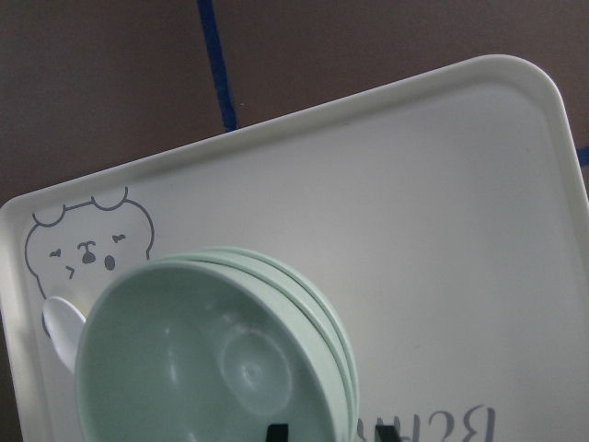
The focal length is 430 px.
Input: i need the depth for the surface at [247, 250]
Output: 26.7cm
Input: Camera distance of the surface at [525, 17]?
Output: 22.6cm
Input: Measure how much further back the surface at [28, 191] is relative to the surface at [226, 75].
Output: 4.5cm
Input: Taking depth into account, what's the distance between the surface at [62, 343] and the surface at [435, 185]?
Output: 27.1cm
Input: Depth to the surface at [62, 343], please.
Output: 29.8cm
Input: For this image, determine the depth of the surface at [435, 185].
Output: 23.6cm
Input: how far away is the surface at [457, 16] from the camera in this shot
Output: 23.5cm
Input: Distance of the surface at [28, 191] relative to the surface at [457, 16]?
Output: 31.6cm
